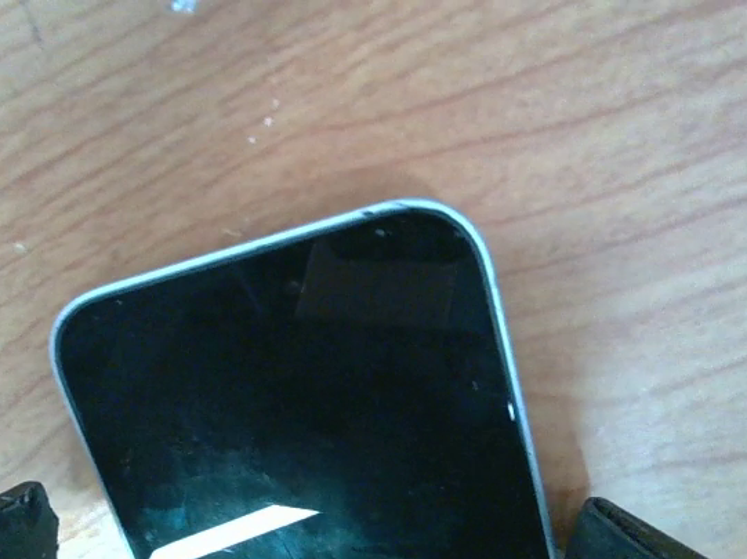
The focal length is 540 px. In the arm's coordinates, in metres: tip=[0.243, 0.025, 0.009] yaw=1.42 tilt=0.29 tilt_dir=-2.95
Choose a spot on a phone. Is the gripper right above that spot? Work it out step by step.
Phone: at (296, 403)
Spot straight below the gripper: (314, 512)
Offset right in the image ≈ -0.001 m
Offset up in the image ≈ 0.023 m
Image right, in the arm's axes = (cos(yaw), sin(yaw)) = (cos(1.42), sin(1.42)) = (0.150, 0.989)
Image up, in the arm's axes = (-sin(yaw), cos(yaw)) = (-0.989, 0.150)
Move = offset right × image right + offset up × image up = -0.001 × (0.150, 0.989) + 0.023 × (-0.989, 0.150) = (-0.023, 0.002) m
Target = tip + move = (0.243, 0.025) + (-0.023, 0.002) = (0.220, 0.027) m
Length of the move = √((-0.023)² + 0.002²) = 0.023 m
Lined up (within 0.02 m)? 0.023 ≥ 0.02, so no
